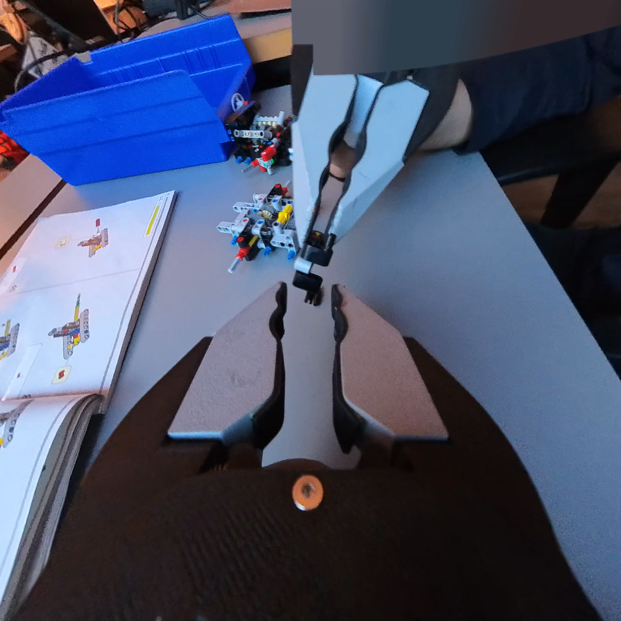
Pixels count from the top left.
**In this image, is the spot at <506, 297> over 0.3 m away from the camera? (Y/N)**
N.

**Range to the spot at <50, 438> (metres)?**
0.160 m.

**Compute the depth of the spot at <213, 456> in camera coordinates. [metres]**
0.061 m.

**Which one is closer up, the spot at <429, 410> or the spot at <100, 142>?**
The spot at <429, 410>.

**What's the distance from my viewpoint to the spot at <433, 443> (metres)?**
0.062 m.

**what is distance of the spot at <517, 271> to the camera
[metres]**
0.192 m.

